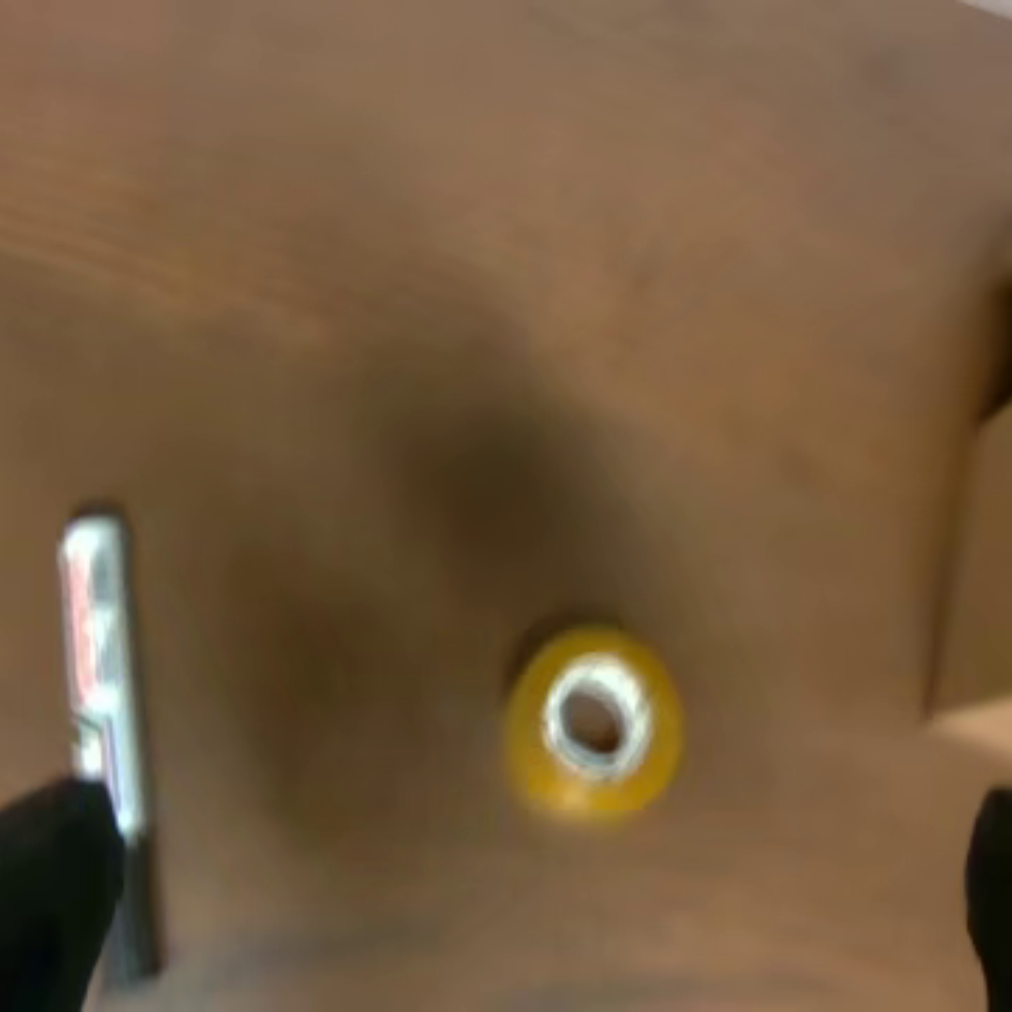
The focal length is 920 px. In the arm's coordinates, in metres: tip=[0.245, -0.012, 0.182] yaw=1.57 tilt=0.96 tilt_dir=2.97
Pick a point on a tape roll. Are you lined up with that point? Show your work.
Tape roll: pixel (594, 721)
Spot straight below the gripper: (375, 927)
Error right in the picture ≈ 0.064 m
Error up in the picture ≈ 0.061 m
Picture right, in the arm's axes = (cos(yaw), sin(yaw)) = (cos(1.57), sin(1.57)) = (0.001, 1.000)
Picture up, in the arm's axes = (-sin(yaw), cos(yaw)) = (-1.000, 0.001)
Move = error right × picture right + error up × picture up = 0.064 × (0.001, 1.000) + 0.061 × (-1.000, 0.001) = (-0.061, 0.064) m
New position = tip + move = (0.245, -0.012) + (-0.061, 0.064) = (0.184, 0.052) m
Length of the move = √((-0.061)² + 0.064²) = 0.088 m
Lined up (within 0.02 m)? 0.088 ≥ 0.02, so no
